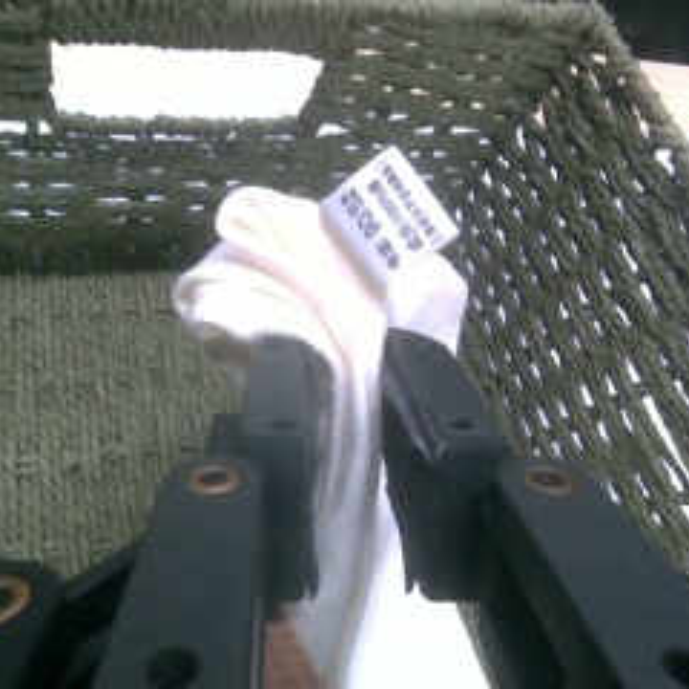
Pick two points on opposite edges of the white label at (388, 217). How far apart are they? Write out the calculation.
Real size ≈ 1.9 cm
Edge pixels: (356, 174), (420, 259)
Apparent size = √((420 - 356)² + (259 - 174)²) = 106 px
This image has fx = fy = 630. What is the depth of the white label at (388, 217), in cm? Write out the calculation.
Distance = focal length · real size / apparent size = 630 · 1.9 / 106 = 11.3 cm
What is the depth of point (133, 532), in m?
0.192
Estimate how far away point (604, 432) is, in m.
0.205
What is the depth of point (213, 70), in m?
0.338
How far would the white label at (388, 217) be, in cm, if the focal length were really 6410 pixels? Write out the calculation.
Distance = focal length · real size / apparent size = 6410 · 1.9 / 106 = 114.9 cm
